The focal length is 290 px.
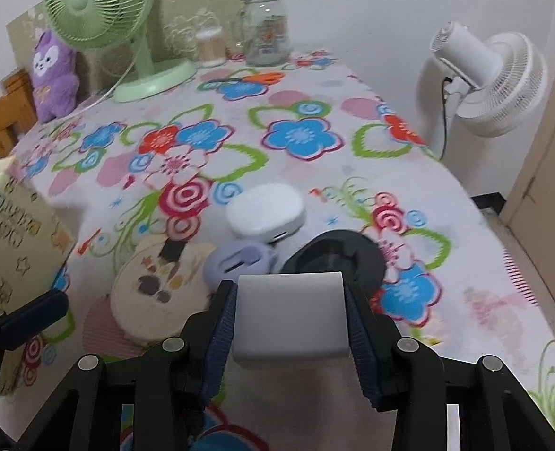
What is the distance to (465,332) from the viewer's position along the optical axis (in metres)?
0.138

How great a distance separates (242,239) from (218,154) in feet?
0.410

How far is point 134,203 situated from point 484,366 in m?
0.269

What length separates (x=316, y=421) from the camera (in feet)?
0.393

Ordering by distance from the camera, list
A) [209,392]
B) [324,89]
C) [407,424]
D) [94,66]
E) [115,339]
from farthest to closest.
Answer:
[94,66], [324,89], [115,339], [209,392], [407,424]

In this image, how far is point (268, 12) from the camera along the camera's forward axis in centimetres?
39.4

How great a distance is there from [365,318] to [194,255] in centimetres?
12.7

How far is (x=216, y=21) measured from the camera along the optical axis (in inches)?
19.78

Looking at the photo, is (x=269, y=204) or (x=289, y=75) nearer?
(x=269, y=204)

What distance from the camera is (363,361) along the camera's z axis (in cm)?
8.2

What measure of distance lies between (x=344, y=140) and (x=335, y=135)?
0.50 inches

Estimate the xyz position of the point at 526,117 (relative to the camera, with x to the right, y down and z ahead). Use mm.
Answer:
(502, -216, 396)

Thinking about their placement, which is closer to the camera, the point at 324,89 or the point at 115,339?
the point at 115,339

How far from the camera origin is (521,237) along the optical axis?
95.3cm

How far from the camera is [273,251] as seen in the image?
17.8 centimetres

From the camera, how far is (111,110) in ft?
1.397

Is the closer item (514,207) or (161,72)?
(161,72)

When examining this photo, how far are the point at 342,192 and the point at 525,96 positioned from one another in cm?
50.9

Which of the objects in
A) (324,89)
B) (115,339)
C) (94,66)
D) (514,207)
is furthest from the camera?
(514,207)

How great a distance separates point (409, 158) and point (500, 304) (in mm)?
159

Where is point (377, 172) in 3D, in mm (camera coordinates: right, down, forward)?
(87, -46, 240)

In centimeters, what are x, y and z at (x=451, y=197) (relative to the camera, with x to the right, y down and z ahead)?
(14.5, -2.2, 21.1)

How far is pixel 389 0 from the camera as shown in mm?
486
